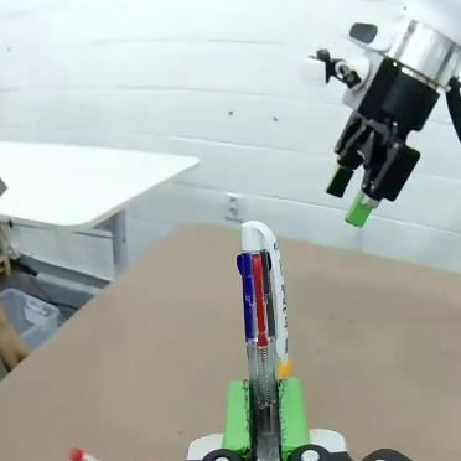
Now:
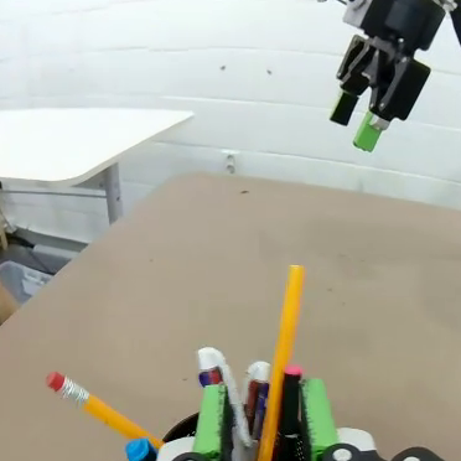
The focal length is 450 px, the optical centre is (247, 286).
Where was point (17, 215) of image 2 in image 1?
[22, 242]
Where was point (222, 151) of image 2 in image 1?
[226, 194]
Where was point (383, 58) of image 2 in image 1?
[378, 140]
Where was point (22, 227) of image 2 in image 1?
[26, 254]
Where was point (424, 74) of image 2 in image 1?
[414, 158]
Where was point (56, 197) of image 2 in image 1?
[61, 228]
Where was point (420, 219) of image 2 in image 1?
[409, 281]
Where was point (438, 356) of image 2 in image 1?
[412, 419]
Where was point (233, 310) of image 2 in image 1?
[226, 369]
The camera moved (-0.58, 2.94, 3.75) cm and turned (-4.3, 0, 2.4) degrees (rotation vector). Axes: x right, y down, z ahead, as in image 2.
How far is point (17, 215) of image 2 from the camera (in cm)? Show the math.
Match in image 1: (22, 242)
Lens distortion: too large to triangulate
Depth ≈ 227.0 cm
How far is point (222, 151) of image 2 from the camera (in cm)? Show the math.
Match in image 1: (226, 194)
Lens distortion: small
Without the rotation = (226, 194) rotated by (4.3, 0, -2.4) degrees = (221, 159)
Parallax in y = 159 - 151 = 8 px, too small to triangulate
Depth ≈ 168.5 cm
